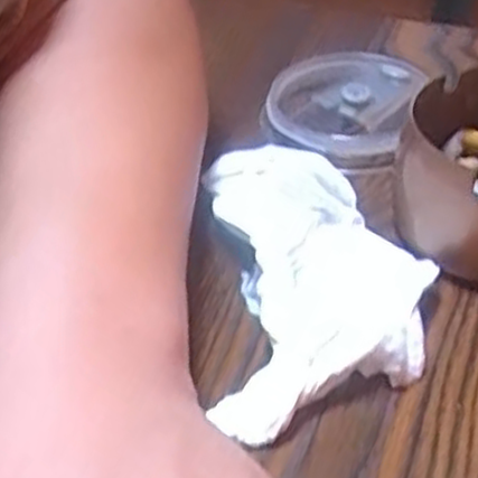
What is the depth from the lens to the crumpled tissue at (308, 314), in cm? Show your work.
Edges: (271, 143), (271, 444)
Actual span across the view: about 11.1 cm
Span in the image = 444 - 143 = 301 px
Focal length: about 850 px
Distance from the camera = focal length * actual span / span in the image = 850 * 11.1 / 301 = 31.3 cm
